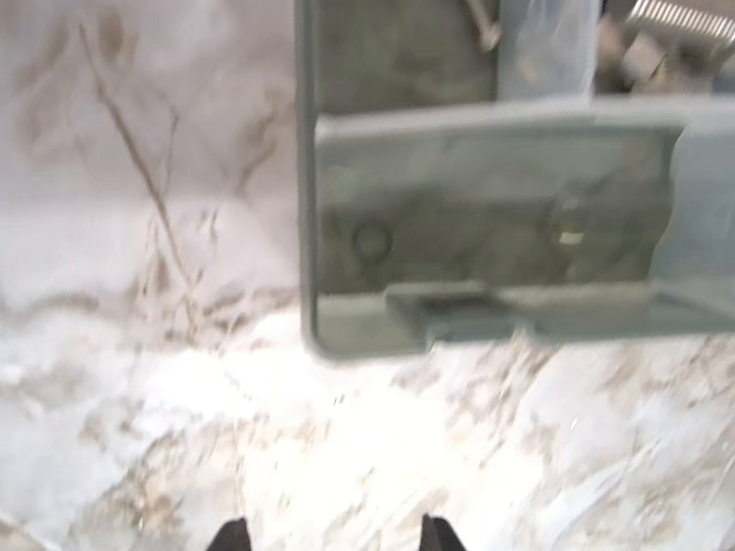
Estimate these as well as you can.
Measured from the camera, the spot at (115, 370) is 17.7 centimeters away.
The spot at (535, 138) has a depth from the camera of 18.9 centimeters.
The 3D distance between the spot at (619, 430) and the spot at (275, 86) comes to 19.7 centimeters.
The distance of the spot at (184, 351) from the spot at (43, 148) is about 8.3 centimeters.
